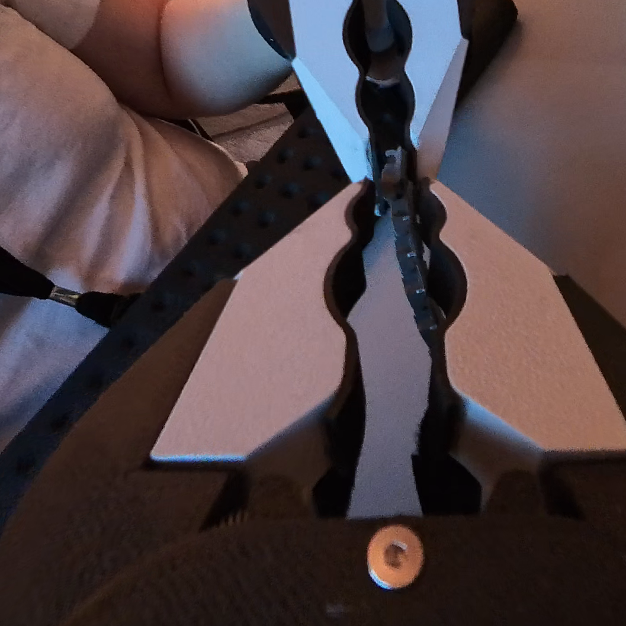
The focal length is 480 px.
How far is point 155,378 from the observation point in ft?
0.275

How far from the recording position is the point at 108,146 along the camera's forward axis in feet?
1.135

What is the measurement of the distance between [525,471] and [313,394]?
0.032m

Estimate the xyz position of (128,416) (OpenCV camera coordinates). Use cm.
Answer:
(-2.5, 1.3, 7.9)

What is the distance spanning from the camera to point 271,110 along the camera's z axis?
1740 mm

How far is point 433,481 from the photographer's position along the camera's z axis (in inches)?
7.01

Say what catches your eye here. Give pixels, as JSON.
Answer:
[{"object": "track chain", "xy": [414, 271]}]

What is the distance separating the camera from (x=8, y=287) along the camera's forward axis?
0.989 feet

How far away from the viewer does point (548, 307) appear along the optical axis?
0.270 ft

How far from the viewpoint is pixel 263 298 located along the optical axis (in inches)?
3.71

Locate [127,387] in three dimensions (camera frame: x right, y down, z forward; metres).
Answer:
(-0.027, 0.010, 0.083)

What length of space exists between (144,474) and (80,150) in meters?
0.311

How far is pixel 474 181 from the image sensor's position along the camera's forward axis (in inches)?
9.09
